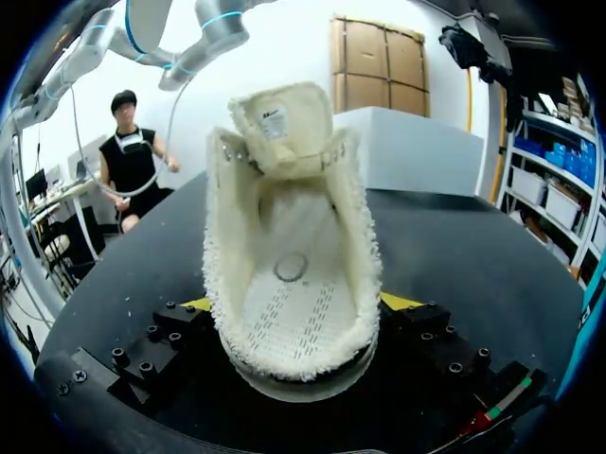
[request] What's the z-distance of the spot at pixel (418,77) from the camera?
A: 1.073 meters
B: 1.921 meters
C: 6.158 meters
D: 3.439 meters
[reply] A
[request] What's the z-distance of the spot at pixel (335,58) from the camera?
A: 0.616 meters
B: 1.043 meters
C: 0.364 meters
D: 1.766 meters
[reply] B
[request] What's the z-distance of the spot at pixel (214,104) from the camera?
A: 1.230 meters
B: 0.593 meters
C: 0.286 meters
[reply] A
[request] What's the z-distance of the spot at pixel (369,80) from the camera?
A: 0.704 meters
B: 1.111 meters
[reply] B
[request] What's the z-distance of the spot at pixel (158,281) from the camera?
A: 0.084 meters
B: 0.056 meters
C: 0.037 meters
D: 0.127 meters
[reply] D
[request] What's the z-distance of the spot at pixel (166,298) from the camera?
A: 0.024 meters
B: 0.113 meters
C: 0.011 meters
D: 0.052 meters
[reply] B
